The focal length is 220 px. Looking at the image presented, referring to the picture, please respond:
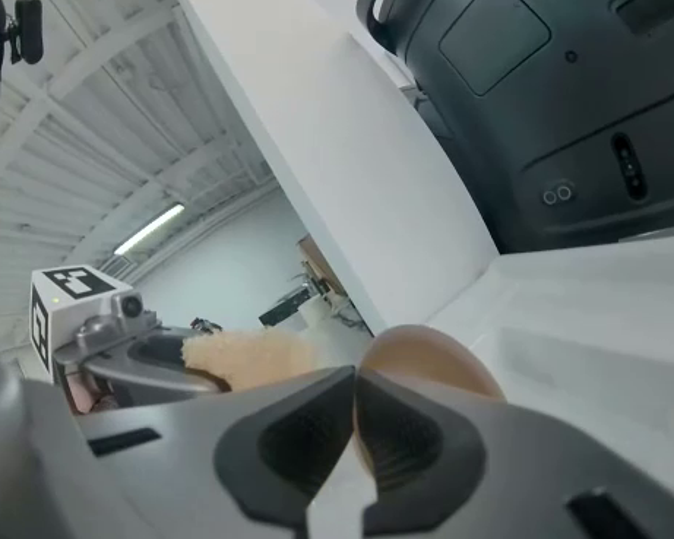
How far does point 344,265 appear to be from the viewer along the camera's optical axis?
0.306m

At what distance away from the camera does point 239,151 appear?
259.6cm

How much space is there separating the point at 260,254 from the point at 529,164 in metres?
3.912

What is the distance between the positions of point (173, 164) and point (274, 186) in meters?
1.712

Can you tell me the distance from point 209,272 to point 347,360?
3.900 m

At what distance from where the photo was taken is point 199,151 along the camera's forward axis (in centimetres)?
240.4

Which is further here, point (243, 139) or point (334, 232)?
point (243, 139)

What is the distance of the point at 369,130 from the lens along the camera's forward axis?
0.978 ft

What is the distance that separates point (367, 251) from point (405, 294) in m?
0.081

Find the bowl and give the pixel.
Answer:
(420, 362)

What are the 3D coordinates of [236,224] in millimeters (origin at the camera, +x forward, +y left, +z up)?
(3810, 1824, 804)

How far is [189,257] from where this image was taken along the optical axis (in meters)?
3.718

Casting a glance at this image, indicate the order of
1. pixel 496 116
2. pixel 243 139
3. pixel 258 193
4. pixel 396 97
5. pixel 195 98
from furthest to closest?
pixel 258 193 > pixel 243 139 > pixel 195 98 > pixel 396 97 > pixel 496 116

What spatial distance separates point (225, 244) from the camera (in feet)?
12.405

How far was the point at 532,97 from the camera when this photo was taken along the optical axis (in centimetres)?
18.5

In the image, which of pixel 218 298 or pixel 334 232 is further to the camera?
pixel 218 298

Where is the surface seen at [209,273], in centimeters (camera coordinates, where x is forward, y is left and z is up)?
(373.4, 227.8, -8.5)

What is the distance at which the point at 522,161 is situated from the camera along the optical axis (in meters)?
0.253
